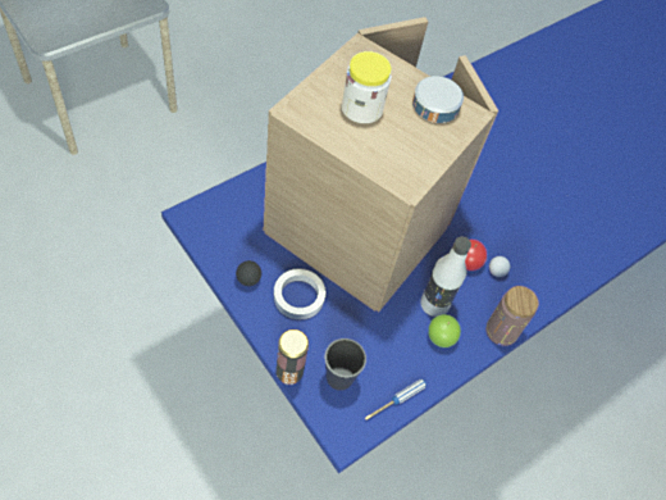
Along the viewing direction, how far away is the cup located at 343,363? (Unit: meters) -> Close to 1.41 m.
Along the viewing direction, how far away is the screwdriver located at 404,395? (Unit: meters) -> Close to 1.39 m.
Along the viewing direction, how far away is the jar located at 511,316? (Unit: meters) -> Close to 1.38 m.
Along the viewing direction, how far away is the point at 264,312? (Unit: meters) -> Close to 1.46 m.
Along the viewing direction, how far away is the point at 468,428? (Unit: meters) -> Close to 2.14 m.
Along the viewing direction, how far away is the point at 179,272? (Unit: meters) -> Close to 2.31 m.
